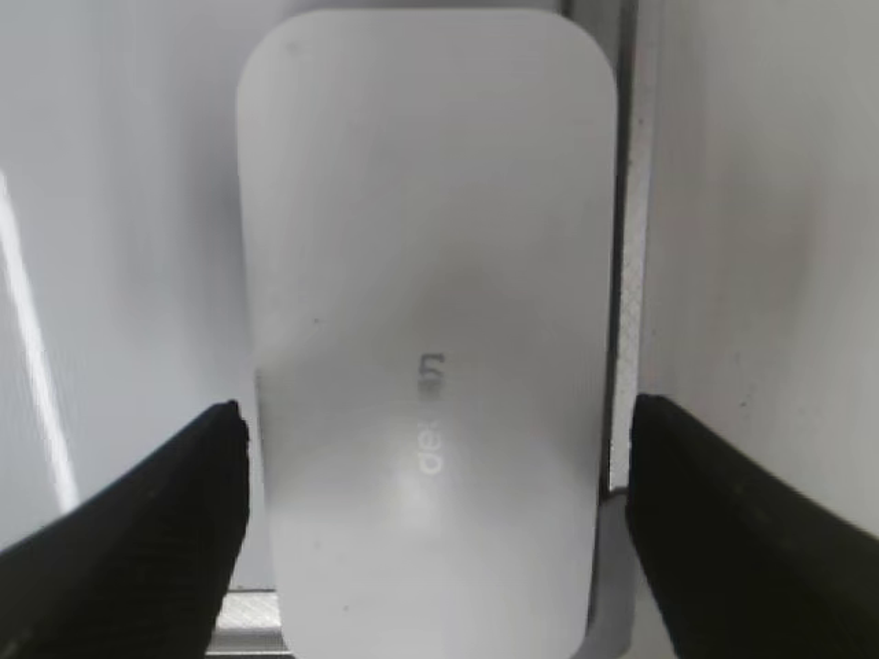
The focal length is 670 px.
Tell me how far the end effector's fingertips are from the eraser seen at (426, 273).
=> 3.2 cm
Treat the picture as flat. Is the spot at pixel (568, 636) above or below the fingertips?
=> below
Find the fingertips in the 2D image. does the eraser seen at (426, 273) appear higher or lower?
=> higher
